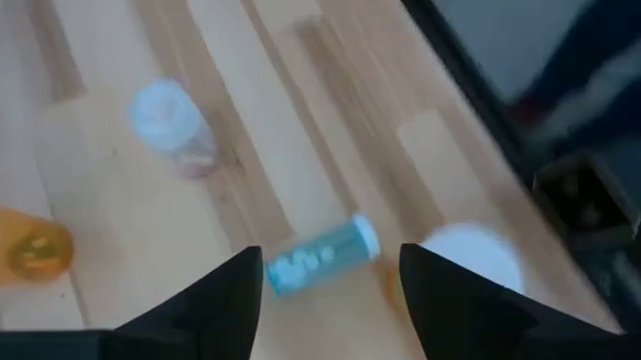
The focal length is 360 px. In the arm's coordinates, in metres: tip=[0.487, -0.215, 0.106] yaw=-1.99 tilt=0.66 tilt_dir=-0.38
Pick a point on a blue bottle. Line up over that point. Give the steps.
Blue bottle: pixel (343, 248)
Where the gripper would land: (320, 286)
Error right in the picture ~ 0.012 m
Error up in the picture ~ 0.018 m
Picture right, in the arm's axes = (cos(yaw), sin(yaw)) = (cos(-1.99), sin(-1.99)) = (-0.407, -0.913)
Picture up, in the arm's axes = (-sin(yaw), cos(yaw)) = (0.913, -0.407)
Move = error right * picture right + error up * picture up = 0.012 * (-0.407, -0.913) + 0.018 * (0.913, -0.407) = (0.012, -0.018) m
New position = tip + move = (0.487, -0.215) + (0.012, -0.018) = (0.499, -0.233) m
Distance to move = sqrt(0.012**2 + (-0.018)**2) = 0.022 m
Lined up already (within 0.02 m)? 0.022 >= 0.02, so no
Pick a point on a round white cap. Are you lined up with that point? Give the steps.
Round white cap: pixel (465, 242)
Where the gripper would land: (320, 286)
Error right in the picture ~ 0.057 m
Error up in the picture ~ 0.011 m
Picture right, in the arm's axes = (cos(yaw), sin(yaw)) = (cos(-1.99), sin(-1.99)) = (-0.407, -0.913)
Picture up, in the arm's axes = (-sin(yaw), cos(yaw)) = (0.913, -0.407)
Move = error right * picture right + error up * picture up = 0.057 * (-0.407, -0.913) + 0.011 * (0.913, -0.407) = (-0.013, -0.057) m
New position = tip + move = (0.487, -0.215) + (-0.013, -0.057) = (0.474, -0.272) m
Distance to move = sqrt((-0.013)**2 + (-0.057)**2) = 0.058 m
Lined up (within 0.02 m)? 0.058 >= 0.02, so no
